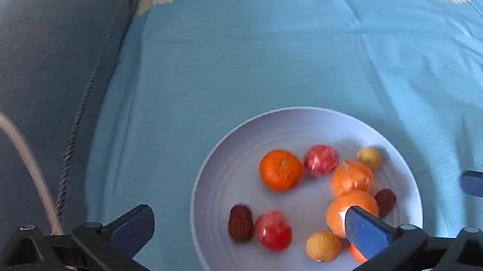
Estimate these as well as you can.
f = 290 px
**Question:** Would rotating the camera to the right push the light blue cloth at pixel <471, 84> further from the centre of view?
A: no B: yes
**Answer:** A: no

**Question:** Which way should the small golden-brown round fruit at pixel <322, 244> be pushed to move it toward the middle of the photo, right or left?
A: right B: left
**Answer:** B: left

